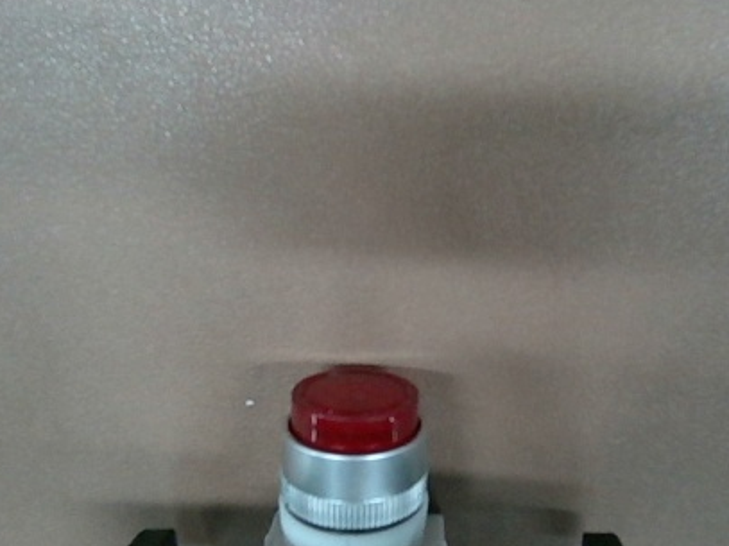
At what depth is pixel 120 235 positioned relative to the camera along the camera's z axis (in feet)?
0.448

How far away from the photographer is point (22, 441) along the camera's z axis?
14.9cm

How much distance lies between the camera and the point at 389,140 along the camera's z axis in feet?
0.423

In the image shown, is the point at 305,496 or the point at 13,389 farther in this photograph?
the point at 13,389

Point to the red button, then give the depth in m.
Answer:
(355, 493), 0.117 m

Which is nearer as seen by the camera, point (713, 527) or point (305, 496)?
point (305, 496)

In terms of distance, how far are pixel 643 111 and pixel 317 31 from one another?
0.198ft

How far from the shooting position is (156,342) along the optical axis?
0.141 meters

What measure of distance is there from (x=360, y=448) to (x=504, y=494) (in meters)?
0.044

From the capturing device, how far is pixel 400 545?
0.123 m

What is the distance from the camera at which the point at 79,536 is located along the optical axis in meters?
0.153

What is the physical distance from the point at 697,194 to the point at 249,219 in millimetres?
85

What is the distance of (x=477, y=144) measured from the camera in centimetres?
12.8

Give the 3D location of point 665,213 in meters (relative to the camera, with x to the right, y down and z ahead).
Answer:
(0.057, -0.011, 0.128)

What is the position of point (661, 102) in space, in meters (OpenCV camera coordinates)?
(0.054, -0.031, 0.124)

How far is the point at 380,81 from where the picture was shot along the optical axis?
12.7 centimetres
